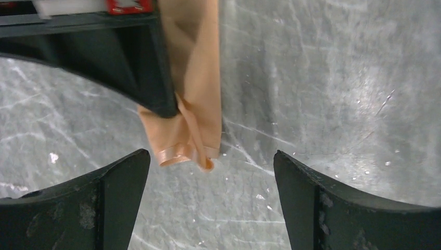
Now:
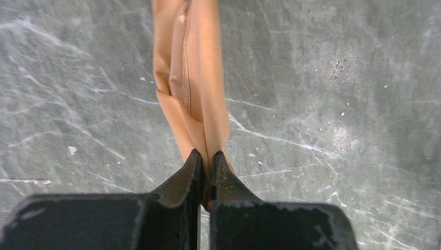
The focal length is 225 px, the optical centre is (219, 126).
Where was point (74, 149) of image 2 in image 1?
[56, 157]
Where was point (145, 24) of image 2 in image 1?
hidden
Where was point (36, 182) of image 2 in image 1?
[12, 186]
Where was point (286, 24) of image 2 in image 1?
[324, 39]
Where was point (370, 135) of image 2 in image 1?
[424, 196]
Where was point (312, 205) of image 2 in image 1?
on the gripper
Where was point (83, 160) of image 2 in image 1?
[64, 171]
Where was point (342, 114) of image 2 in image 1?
[387, 163]
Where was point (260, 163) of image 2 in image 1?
[269, 208]
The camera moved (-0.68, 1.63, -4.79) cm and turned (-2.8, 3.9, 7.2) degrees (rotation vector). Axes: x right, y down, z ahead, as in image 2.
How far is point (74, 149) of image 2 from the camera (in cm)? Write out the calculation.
Match in image 1: (56, 157)
Lens distortion: small
Without the rotation = (56, 157) rotated by (2.8, -3.9, -7.2) degrees = (38, 169)
Shift in x = 38 - 74 = -36 px
Pixels from centre = 38 - 219 = -181 px
Depth = (focal length * move right - pixels from centre * move ahead) / shift = (225 * (-0.68) - (-181) * (-4.79)) / (-36) = (-153 - 866.99) / (-36) = -1019.99 / (-36) = 28.3 cm
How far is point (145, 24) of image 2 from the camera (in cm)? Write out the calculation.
Match in image 1: hidden, so can't triangulate
Estimated depth ~ 22.1 cm
